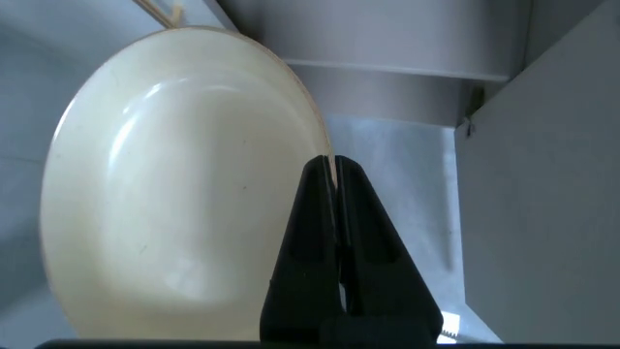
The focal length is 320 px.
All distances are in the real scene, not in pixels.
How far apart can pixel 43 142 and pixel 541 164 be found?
858 millimetres

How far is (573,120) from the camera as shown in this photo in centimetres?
32.0

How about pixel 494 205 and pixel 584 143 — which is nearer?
pixel 584 143

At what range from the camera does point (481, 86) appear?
2.019 ft

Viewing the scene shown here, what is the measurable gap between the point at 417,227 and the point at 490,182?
340mm

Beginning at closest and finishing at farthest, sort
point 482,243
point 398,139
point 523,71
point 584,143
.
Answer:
point 584,143, point 523,71, point 482,243, point 398,139

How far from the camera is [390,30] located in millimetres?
483

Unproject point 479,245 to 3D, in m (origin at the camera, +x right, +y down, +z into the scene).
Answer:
(0.325, 0.136, 0.604)

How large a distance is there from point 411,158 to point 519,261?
458 mm

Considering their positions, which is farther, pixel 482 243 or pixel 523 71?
pixel 482 243

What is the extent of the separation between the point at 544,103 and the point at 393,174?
0.52 meters

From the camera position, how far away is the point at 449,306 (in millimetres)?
808

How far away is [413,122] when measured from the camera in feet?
2.51

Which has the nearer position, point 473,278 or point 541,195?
point 541,195

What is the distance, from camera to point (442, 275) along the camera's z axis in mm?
823

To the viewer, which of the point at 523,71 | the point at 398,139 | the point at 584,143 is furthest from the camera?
the point at 398,139

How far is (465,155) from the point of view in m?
0.66

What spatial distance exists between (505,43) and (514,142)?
140 mm

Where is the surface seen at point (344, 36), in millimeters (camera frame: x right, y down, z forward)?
(57, -220, 505)

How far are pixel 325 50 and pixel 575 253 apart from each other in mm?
421

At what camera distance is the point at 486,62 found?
0.45m

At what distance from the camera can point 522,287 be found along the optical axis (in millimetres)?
442

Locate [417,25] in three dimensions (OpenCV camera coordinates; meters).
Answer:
(0.161, -0.221, 0.470)
